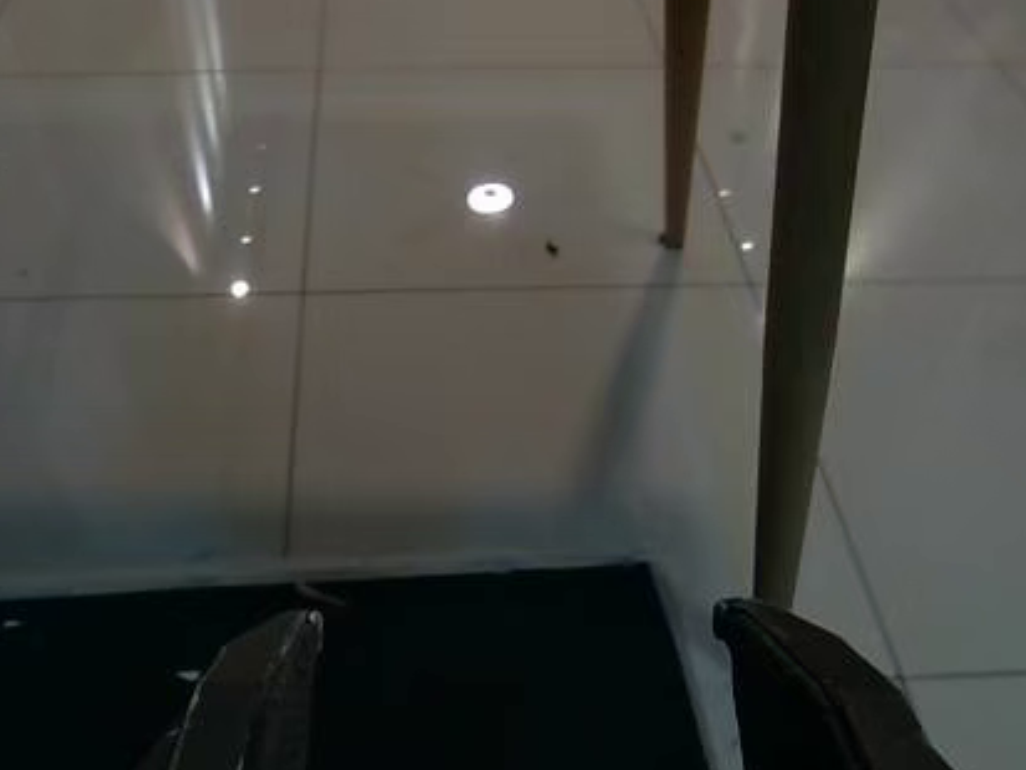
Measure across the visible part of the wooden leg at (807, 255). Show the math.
Physical size ≈ 4.6 cm
Opposite edges: (771, 252), (846, 260)
Apparent size = √((846 - 771)² + (260 - 252)²) = 75 px
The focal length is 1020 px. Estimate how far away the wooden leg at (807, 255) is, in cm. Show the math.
Distance = focal length · physical size / apparent size = 1020 · 4.6 / 75 = 62.6 cm
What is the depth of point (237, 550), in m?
1.015
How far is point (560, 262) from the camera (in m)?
1.328
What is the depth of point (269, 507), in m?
1.052
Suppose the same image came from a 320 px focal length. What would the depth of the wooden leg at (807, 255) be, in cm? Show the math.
Distance = focal length · physical size / apparent size = 320 · 4.6 / 75 = 19.6 cm
